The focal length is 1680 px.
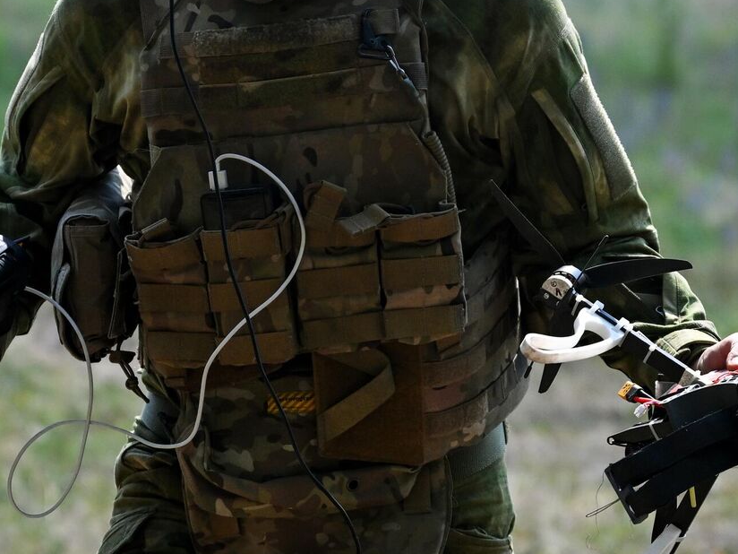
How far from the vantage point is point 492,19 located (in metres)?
2.67

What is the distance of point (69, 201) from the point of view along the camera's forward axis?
294cm

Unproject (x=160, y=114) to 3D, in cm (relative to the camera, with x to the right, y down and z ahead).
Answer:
(-33, -26, 267)

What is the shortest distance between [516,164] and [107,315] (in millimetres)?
725

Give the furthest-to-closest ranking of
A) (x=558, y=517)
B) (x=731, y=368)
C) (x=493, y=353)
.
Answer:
(x=558, y=517) > (x=493, y=353) > (x=731, y=368)

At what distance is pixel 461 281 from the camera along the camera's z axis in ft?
8.70

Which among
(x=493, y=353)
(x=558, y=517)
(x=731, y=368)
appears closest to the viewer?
(x=731, y=368)

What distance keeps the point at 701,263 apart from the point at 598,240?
7.18 meters

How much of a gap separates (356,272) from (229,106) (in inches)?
13.2

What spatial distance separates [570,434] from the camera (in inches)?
292

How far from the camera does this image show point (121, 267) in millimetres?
2847

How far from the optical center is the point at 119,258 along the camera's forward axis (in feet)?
9.31

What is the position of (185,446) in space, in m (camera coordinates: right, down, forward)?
(-0.31, 0.28, 2.80)

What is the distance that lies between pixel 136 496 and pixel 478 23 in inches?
38.9

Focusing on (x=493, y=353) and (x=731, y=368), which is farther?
(x=493, y=353)

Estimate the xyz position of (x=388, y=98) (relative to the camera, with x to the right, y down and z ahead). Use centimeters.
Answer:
(3, -28, 261)

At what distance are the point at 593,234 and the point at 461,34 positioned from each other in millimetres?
381

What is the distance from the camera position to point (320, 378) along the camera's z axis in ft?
8.94

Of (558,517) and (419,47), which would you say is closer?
(419,47)

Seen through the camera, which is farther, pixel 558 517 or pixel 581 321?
pixel 558 517

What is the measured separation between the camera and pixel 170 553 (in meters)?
2.79

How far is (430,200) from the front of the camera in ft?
8.71

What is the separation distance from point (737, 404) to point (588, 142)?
0.56 metres
